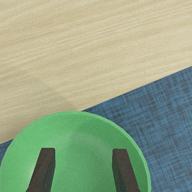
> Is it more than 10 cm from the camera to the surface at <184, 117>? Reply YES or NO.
YES
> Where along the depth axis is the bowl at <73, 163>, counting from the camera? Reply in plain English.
The estimated depth of the bowl at <73, 163> from the camera is 29.7 cm.
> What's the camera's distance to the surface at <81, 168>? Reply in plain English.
Seen from the camera, the surface at <81, 168> lies at a depth of 29.8 cm.
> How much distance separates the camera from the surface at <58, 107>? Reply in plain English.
In this image, the depth of the surface at <58, 107> is roughly 29.9 cm.
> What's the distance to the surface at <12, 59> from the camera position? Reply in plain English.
Looking through the camera, the surface at <12, 59> is about 29.5 cm away.
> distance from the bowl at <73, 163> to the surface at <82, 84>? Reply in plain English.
The vector from the bowl at <73, 163> to the surface at <82, 84> has a length of 8.9 cm.
